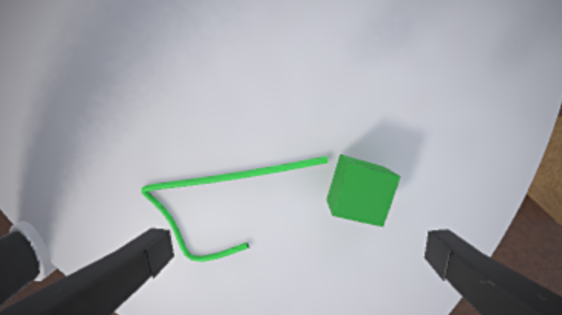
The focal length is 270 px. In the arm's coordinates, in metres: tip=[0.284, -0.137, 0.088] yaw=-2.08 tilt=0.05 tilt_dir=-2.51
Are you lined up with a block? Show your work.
Block: pixel (362, 190)
Where the gripper would land: (295, 174)
Offset right in the image ≈ 0.049 m
Offset up in the image ≈ -0.004 m
Image right, in the arm's axes = (cos(yaw), sin(yaw)) = (cos(-2.08), sin(-2.08)) = (-0.487, -0.873)
Image up, in the arm's axes = (-sin(yaw), cos(yaw)) = (0.873, -0.487)
Move = offset right × image right + offset up × image up = 0.049 × (-0.487, -0.873) + (-0.004) × (0.873, -0.487) = (-0.027, -0.041) m
Goal = tip + move = (0.284, -0.137) + (-0.027, -0.041) = (0.257, -0.178) m
Length of the move = √((-0.027)² + (-0.041)²) = 0.049 m
Lined up (within 0.02 m)? 0.049 ≥ 0.02, so no
